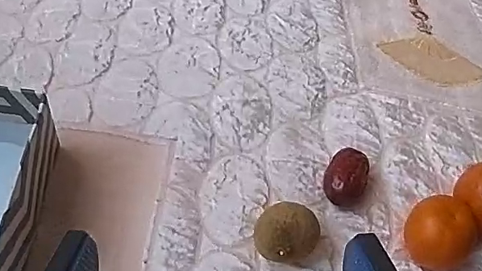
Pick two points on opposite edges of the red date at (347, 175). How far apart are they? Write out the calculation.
True size ≈ 2.6 cm
Endpoints: (337, 206), (356, 149)
Size in pixels = √((356 − 337)² + (206 − 149)²) = 60 px
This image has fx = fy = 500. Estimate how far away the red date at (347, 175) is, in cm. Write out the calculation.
Depth = focal length × true size / size in pixels = 500 × 2.6 / 60 = 21.7 cm
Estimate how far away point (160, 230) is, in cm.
19.5
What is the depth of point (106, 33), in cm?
26.2
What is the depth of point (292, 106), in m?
0.242
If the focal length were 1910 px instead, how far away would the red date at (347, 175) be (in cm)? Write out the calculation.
Depth = focal length × true size / size in pixels = 1910 × 2.6 / 60 = 82.8 cm
